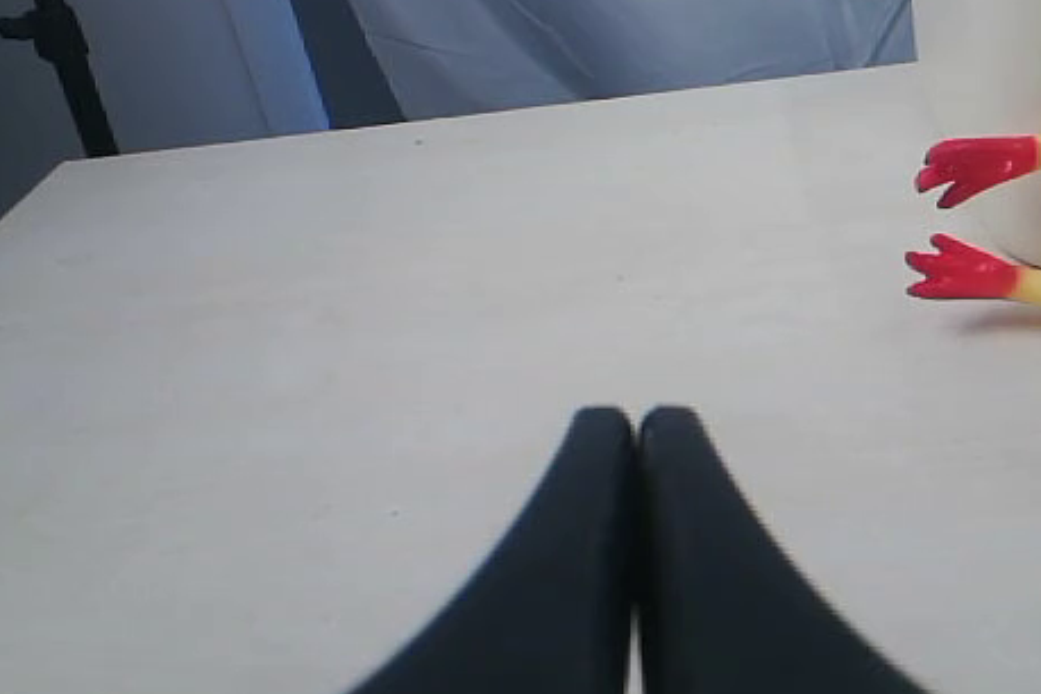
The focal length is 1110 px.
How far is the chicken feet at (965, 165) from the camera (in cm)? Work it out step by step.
True size: about 4.5 cm
Edge pixels: (916, 188), (1032, 136)
Apparent size = sqrt((1032 - 916)^2 + (188 - 136)^2) = 127 px
Depth = focal length * true size / apparent size = 1110 * 4.5 / 127 = 39.3 cm
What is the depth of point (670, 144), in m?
0.630
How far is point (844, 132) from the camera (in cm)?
61.3
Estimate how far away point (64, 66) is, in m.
0.802
